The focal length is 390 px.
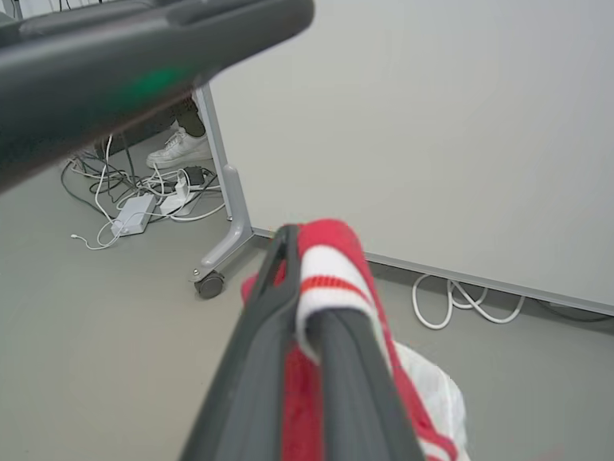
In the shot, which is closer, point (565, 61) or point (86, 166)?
point (565, 61)

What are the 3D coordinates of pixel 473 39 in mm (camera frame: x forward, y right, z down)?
(520, 227, -261)

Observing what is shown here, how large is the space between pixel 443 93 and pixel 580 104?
0.586 feet

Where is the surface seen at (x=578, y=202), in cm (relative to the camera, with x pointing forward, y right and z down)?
(56.4, 39.9, -4.0)

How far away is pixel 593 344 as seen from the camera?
25.79 inches

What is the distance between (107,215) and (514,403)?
125.0 cm

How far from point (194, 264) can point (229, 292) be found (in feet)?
0.555

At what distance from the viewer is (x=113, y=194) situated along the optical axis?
1.439 m

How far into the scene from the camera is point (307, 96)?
697 millimetres

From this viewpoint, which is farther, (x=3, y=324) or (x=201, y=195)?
(x=201, y=195)

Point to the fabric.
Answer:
(326,282)

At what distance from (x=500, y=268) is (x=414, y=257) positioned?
15.5cm

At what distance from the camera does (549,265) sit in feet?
2.093

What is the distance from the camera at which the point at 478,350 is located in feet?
2.239

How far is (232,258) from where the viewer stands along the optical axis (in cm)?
100.6

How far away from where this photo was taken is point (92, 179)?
159.3 centimetres

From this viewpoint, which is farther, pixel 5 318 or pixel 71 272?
pixel 71 272

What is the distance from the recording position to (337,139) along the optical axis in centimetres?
71.6
